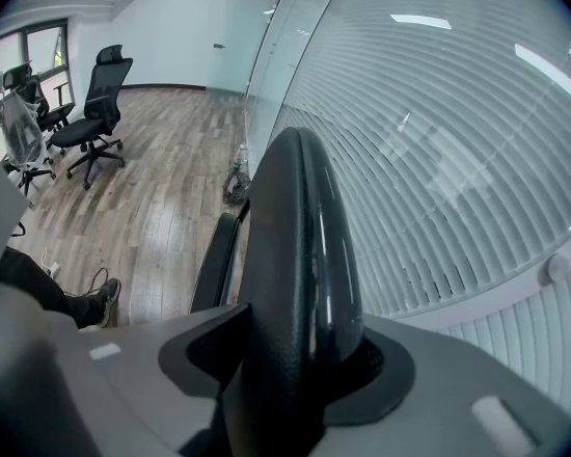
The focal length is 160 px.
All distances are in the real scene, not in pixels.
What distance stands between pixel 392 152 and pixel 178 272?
3.788ft

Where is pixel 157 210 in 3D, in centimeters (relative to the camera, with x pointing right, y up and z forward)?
(-101.0, 14.7, 104.5)

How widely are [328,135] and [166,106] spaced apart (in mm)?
3817

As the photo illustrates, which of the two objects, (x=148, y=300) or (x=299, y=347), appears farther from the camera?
(x=148, y=300)

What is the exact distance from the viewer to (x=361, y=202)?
1.150 ft

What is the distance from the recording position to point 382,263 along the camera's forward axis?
11.61 inches

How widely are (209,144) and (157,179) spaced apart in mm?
848

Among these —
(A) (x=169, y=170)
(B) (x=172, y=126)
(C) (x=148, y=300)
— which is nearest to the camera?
(C) (x=148, y=300)

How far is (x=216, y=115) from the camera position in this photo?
7.938 ft

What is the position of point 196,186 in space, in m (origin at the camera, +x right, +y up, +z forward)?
(-0.809, 0.385, 1.310)

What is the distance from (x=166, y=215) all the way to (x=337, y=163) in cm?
123.9

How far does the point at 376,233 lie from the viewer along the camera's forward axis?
1.023 ft

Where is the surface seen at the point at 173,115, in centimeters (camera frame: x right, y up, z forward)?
(-194.7, 197.0, 207.8)

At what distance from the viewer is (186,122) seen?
2023 millimetres

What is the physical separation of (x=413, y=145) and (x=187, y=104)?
13.447 ft

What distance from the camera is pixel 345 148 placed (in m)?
0.395

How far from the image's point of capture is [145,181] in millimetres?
1158

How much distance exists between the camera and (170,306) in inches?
28.84

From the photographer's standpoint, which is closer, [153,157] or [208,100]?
[153,157]

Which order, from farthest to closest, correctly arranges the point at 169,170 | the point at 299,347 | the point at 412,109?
the point at 169,170 → the point at 412,109 → the point at 299,347

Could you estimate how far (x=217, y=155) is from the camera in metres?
1.683

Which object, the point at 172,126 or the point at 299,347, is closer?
the point at 299,347

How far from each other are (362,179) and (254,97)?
2393 mm
